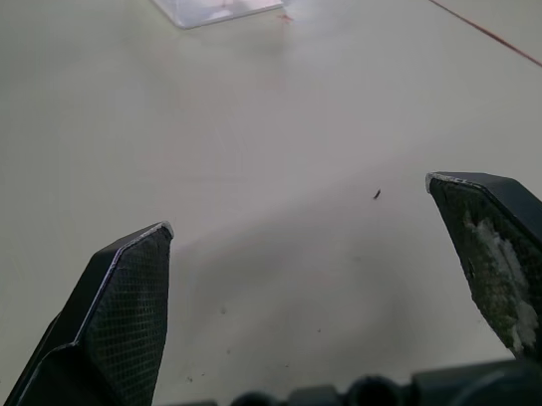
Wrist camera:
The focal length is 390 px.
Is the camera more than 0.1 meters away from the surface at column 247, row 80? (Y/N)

Y.

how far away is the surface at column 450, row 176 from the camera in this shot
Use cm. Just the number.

9.1

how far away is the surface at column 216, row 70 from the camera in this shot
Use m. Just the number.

0.203

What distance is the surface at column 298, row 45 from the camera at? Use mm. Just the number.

227

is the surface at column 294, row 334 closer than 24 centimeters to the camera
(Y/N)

Y.

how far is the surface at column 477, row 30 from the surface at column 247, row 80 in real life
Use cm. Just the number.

15.9

